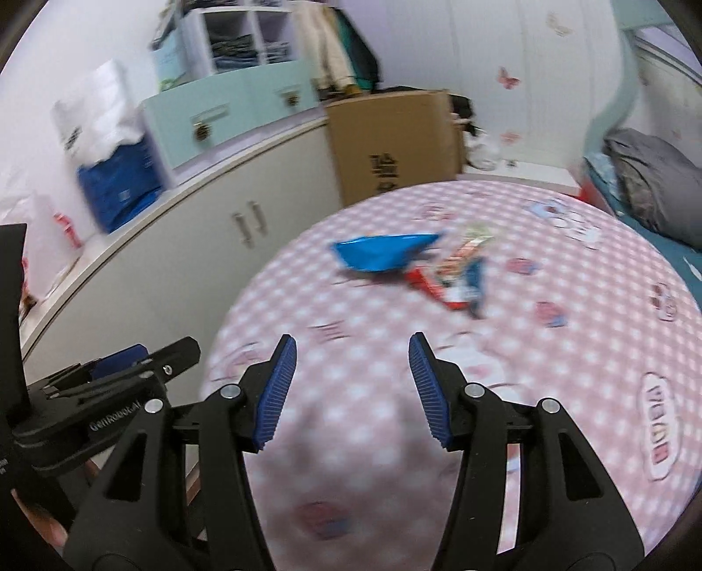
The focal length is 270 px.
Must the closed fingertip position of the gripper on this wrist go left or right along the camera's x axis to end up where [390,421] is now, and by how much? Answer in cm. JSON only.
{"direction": "right", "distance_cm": 2.4}

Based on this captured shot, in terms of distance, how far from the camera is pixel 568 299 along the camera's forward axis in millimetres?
192

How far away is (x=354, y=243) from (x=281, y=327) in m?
0.107

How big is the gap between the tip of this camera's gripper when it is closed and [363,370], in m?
0.075

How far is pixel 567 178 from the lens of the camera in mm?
1044

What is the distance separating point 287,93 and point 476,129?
96.7 cm

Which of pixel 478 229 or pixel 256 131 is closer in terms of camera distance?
pixel 478 229

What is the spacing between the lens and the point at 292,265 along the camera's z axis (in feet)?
1.051

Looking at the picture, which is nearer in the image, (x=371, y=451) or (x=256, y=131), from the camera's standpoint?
(x=371, y=451)

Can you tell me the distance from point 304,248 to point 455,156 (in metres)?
1.064

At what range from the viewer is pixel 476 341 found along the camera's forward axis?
190 millimetres

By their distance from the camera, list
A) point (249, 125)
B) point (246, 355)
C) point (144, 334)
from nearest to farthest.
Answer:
point (246, 355) → point (144, 334) → point (249, 125)

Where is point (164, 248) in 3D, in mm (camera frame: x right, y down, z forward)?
(-470, -55, 554)

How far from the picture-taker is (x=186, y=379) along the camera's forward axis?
640mm

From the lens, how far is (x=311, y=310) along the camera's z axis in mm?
254

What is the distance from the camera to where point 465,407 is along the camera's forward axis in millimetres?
70

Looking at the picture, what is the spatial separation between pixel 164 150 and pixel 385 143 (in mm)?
759

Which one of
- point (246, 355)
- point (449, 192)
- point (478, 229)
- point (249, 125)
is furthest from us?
point (249, 125)

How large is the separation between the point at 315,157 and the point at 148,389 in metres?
1.042

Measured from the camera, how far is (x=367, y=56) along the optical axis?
1.031 metres

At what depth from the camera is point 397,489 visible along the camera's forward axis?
0.120m

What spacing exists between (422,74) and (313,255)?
1.490m

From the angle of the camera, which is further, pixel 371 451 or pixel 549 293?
pixel 549 293

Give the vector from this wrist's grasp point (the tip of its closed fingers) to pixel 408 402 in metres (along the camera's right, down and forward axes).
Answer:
(0.036, 0.053, 0.036)

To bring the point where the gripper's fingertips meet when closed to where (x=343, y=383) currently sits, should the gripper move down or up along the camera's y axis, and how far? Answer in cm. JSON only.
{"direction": "down", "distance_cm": 4.7}

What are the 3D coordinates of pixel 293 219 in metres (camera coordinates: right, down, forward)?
(-0.217, -0.186, 0.961)

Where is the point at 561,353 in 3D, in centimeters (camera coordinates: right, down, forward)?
(16.2, 6.5, 15.8)
